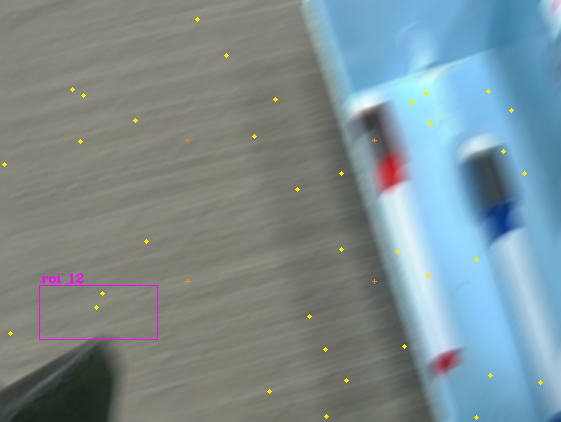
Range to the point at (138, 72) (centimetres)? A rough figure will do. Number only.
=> 36
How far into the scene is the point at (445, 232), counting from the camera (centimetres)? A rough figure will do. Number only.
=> 30
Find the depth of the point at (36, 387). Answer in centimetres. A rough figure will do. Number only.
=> 13
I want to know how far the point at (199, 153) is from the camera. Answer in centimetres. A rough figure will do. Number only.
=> 34
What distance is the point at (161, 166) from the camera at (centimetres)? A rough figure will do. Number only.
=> 34
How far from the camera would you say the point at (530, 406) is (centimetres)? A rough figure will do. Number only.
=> 27
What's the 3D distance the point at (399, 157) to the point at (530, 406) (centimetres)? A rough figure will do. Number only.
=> 11
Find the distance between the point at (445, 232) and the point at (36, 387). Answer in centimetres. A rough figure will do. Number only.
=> 20
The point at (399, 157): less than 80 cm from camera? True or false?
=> true
